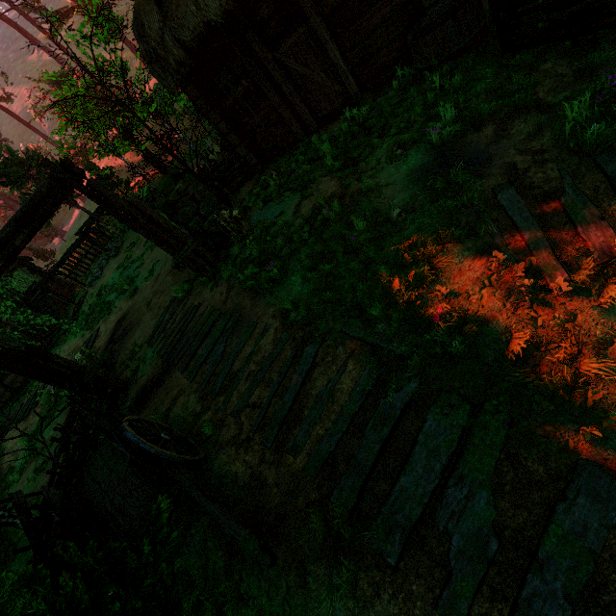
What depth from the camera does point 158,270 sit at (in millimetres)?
11164

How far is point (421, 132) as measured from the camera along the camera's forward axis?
5051 mm

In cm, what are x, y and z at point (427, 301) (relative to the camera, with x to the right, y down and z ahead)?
(133, -7, 341)

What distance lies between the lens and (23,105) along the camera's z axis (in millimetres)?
61625

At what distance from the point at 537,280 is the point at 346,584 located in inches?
120

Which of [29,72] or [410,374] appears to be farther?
[29,72]

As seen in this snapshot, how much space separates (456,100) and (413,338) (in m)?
4.07

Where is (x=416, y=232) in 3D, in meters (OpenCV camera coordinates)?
(1.42, -0.99, 4.03)

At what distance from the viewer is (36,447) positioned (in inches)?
361

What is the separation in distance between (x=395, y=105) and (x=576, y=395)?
6.15m

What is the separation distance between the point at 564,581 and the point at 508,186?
3.49 m

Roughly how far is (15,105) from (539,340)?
96.3 meters

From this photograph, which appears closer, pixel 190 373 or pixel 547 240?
pixel 547 240

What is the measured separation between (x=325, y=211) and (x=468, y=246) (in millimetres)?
2501

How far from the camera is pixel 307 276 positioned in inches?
195

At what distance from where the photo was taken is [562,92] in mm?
3715

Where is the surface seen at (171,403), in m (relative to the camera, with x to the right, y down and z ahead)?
(-2.50, 1.76, 5.65)

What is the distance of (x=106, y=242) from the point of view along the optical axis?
22125 millimetres

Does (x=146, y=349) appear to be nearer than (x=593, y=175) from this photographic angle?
No

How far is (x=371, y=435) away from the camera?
9.94 feet

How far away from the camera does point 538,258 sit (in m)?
2.84

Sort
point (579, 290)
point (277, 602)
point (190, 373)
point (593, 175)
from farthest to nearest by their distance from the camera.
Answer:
point (190, 373)
point (593, 175)
point (277, 602)
point (579, 290)

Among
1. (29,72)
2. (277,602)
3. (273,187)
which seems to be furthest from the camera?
(29,72)
